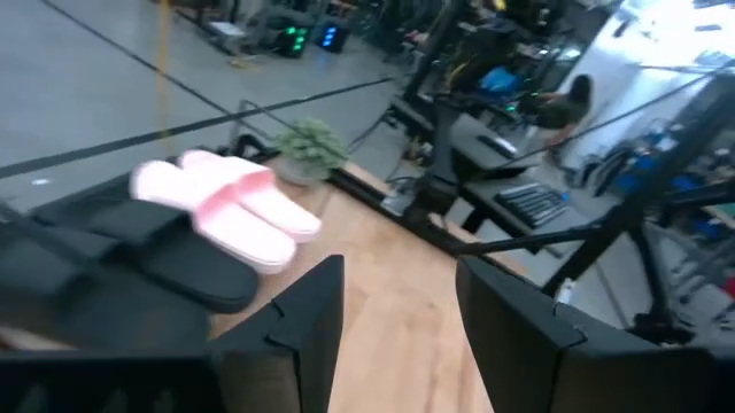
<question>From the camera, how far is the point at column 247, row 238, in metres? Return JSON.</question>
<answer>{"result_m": 0.508}</answer>
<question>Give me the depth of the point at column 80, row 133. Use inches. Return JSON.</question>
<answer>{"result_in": 75.6}</answer>
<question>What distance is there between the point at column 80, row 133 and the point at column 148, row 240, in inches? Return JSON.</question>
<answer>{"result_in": 79.9}</answer>
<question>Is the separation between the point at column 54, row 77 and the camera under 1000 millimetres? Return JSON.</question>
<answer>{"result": false}</answer>
